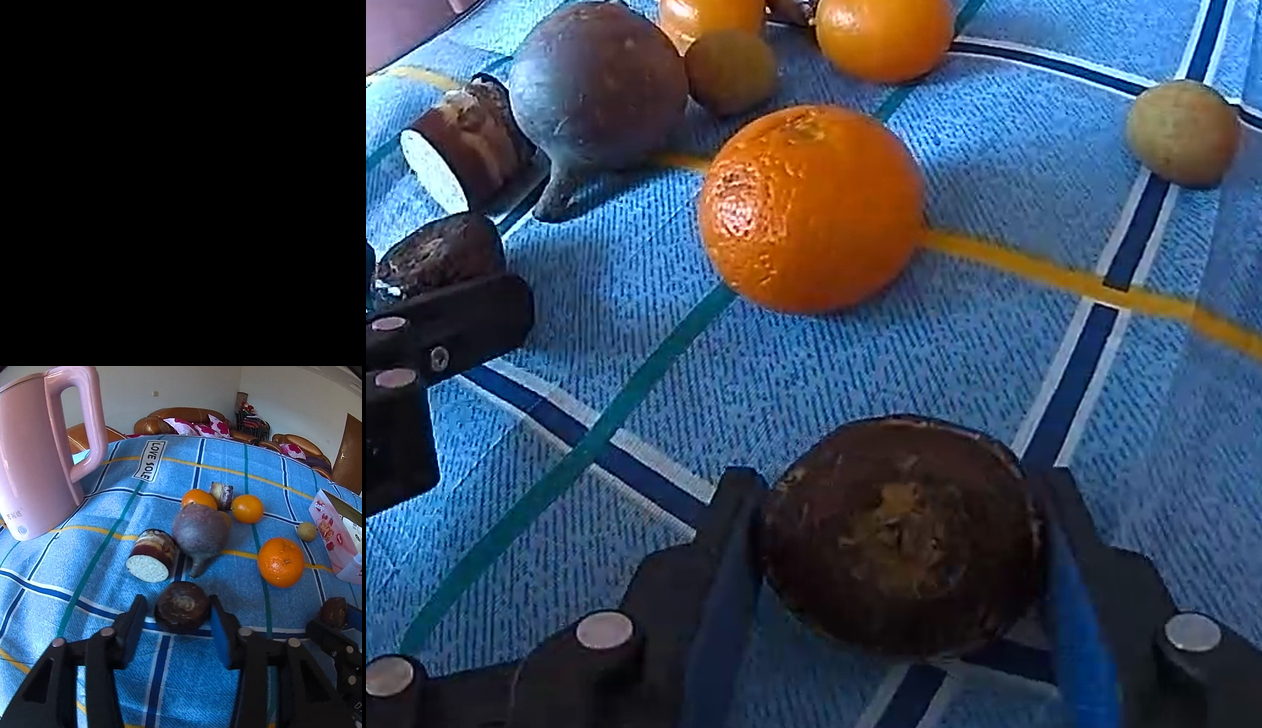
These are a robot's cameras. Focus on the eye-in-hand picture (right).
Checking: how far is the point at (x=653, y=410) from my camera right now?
around 15.3 centimetres
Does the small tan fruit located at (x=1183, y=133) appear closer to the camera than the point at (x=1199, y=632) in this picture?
no
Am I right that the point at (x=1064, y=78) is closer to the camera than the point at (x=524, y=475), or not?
no
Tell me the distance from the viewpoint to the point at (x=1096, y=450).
around 13.1 centimetres
